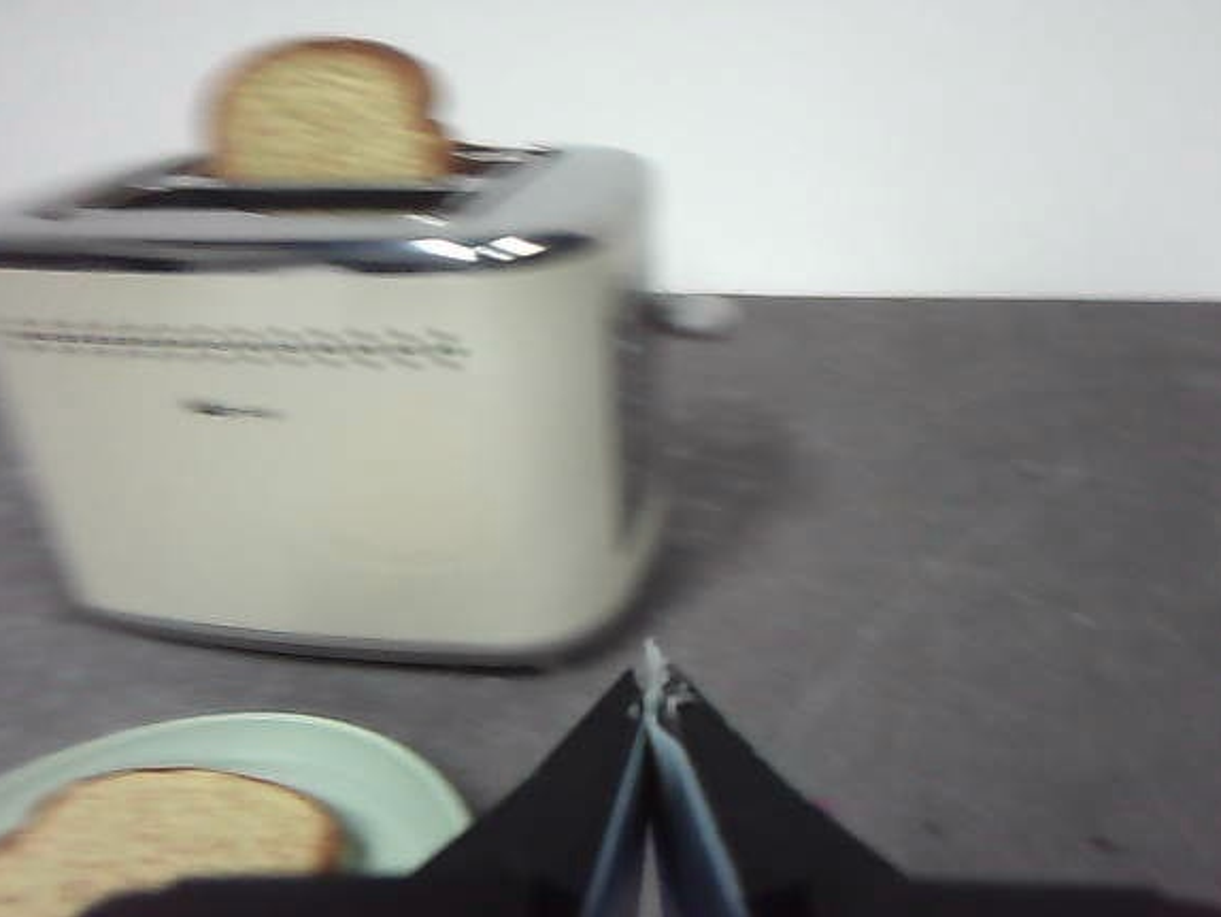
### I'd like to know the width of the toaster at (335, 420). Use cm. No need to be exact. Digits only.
24

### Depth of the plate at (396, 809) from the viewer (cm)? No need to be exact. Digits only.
32

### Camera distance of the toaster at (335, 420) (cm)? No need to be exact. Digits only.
33

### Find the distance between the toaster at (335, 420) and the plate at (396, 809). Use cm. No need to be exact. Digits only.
13

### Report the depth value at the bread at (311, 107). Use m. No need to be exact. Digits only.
0.38

